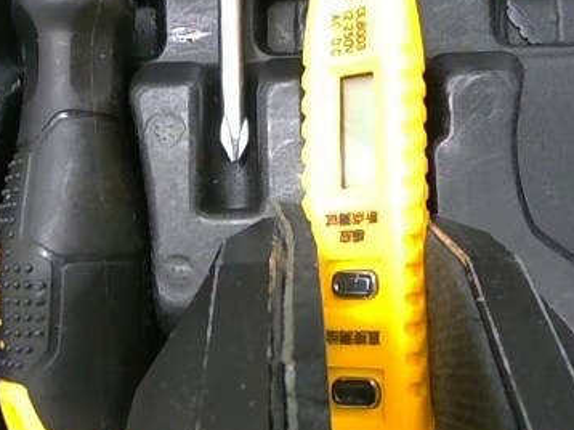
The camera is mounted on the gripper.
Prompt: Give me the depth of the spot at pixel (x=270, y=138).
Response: Approx. 10.6 centimeters.

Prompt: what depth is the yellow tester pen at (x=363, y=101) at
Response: Approx. 9.2 centimeters.

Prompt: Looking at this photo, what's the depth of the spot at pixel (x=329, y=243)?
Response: Approx. 9.3 centimeters.

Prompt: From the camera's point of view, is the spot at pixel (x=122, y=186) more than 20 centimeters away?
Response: No.

